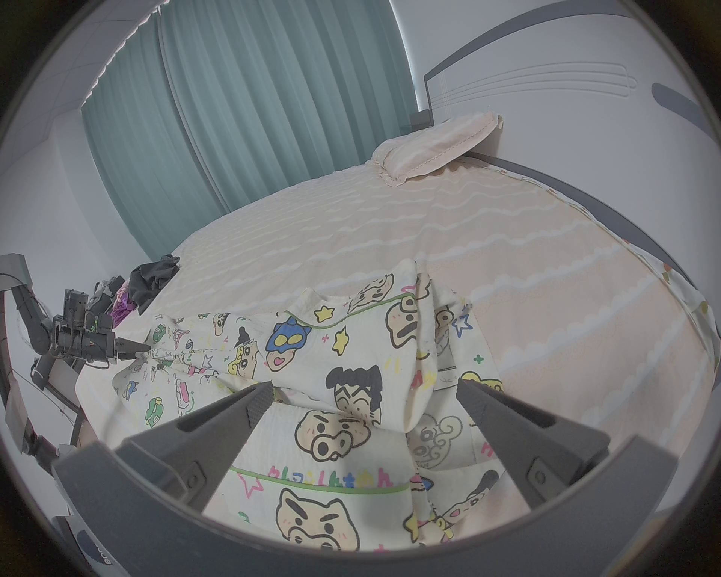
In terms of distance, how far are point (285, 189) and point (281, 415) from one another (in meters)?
1.303

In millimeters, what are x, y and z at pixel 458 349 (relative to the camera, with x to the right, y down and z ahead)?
(83, 51, 149)

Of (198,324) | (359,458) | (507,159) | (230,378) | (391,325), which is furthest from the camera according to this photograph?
(507,159)

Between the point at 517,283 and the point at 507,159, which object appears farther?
the point at 507,159

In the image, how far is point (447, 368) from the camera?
14.0cm

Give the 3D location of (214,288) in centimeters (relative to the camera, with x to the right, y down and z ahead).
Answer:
(-32.2, -0.2, 36.9)

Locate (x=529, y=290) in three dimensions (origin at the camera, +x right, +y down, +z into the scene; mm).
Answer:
(177, 1, 164)

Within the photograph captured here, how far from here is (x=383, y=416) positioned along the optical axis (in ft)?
0.329

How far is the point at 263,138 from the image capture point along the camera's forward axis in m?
1.132

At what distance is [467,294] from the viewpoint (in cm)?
18.5

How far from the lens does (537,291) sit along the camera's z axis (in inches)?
6.31

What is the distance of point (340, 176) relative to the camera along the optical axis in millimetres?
891

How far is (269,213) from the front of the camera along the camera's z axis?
733 millimetres

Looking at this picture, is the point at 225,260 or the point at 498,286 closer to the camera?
the point at 498,286

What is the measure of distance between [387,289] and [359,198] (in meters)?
0.434

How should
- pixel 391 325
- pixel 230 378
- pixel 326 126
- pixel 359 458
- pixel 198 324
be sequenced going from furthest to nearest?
pixel 326 126 → pixel 198 324 → pixel 230 378 → pixel 391 325 → pixel 359 458

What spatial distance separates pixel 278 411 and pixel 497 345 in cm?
17.8

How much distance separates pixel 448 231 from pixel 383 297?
197 mm

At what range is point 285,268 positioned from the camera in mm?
328

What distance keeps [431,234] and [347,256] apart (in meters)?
0.134

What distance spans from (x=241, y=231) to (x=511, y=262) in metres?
0.809

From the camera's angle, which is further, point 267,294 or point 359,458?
point 267,294

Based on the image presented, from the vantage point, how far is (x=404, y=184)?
507 mm
